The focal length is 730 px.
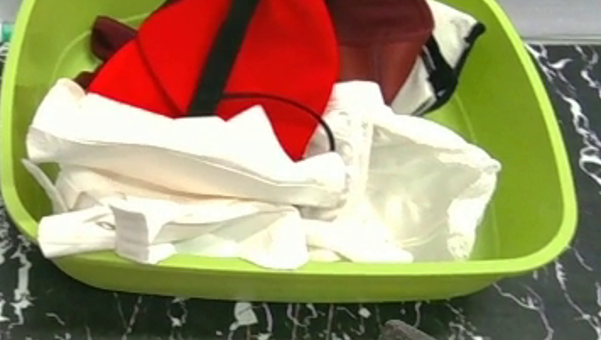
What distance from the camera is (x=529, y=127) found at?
527 mm

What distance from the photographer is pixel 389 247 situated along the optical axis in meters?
0.47

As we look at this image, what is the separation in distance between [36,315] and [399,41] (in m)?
0.30

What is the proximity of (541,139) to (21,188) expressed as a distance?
33.4 cm

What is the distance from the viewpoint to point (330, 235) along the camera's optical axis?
18.06 inches

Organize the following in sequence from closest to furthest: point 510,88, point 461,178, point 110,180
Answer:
point 110,180
point 461,178
point 510,88

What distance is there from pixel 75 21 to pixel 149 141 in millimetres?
223

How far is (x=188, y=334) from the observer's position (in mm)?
451

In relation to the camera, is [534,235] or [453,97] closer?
[534,235]

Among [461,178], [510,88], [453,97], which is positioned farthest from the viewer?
[453,97]

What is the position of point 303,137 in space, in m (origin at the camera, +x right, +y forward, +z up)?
(-0.001, 0.490, 0.020)

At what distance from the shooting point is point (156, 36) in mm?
495

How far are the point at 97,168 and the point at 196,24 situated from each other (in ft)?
0.50

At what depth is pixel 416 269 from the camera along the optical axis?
420mm

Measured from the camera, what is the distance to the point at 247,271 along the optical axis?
401 mm

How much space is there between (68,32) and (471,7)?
304 mm

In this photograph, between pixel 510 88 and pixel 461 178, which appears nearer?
pixel 461 178

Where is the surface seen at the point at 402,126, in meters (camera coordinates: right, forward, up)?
(0.062, 0.486, 0.026)

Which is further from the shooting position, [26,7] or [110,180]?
[26,7]

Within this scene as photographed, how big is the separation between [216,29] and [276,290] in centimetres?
17.6

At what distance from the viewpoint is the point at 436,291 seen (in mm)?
460

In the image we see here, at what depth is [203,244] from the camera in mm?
397

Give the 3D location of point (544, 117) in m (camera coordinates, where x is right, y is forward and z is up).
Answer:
(0.156, 0.521, 0.032)
